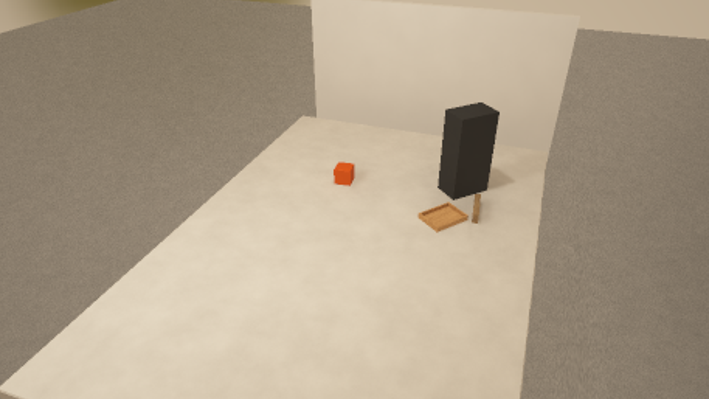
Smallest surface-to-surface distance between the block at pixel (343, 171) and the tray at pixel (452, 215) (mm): 189mm
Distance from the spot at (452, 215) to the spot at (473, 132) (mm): 172mm
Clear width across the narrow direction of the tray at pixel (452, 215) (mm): 54mm
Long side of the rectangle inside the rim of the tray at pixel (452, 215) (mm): 74mm
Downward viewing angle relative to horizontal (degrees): 32°
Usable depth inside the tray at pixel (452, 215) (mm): 8mm
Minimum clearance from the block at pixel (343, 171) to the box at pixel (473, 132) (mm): 193mm
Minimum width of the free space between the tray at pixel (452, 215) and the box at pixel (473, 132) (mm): 27mm
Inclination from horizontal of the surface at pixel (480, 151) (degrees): 90°
